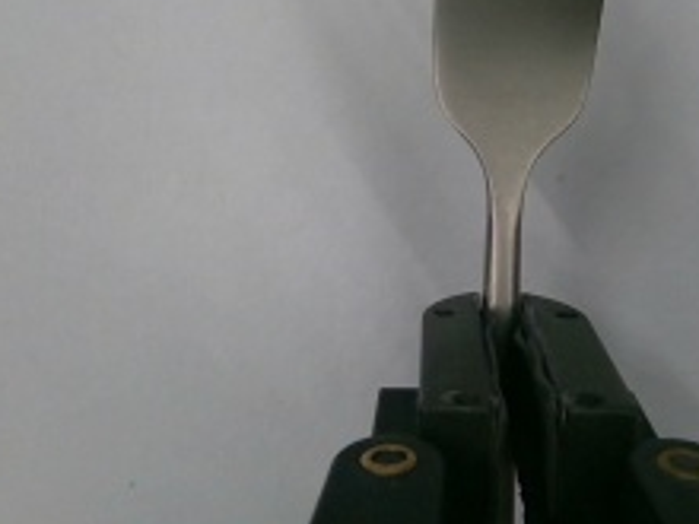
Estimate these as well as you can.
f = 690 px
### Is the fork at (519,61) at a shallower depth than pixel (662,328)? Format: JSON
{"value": true}

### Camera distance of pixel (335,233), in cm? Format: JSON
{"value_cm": 13.3}

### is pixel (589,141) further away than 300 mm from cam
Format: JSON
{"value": false}

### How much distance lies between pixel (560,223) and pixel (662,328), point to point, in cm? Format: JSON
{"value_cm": 2.8}

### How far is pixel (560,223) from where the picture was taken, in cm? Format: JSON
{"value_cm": 12.9}

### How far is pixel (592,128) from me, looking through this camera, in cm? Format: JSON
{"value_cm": 13.0}

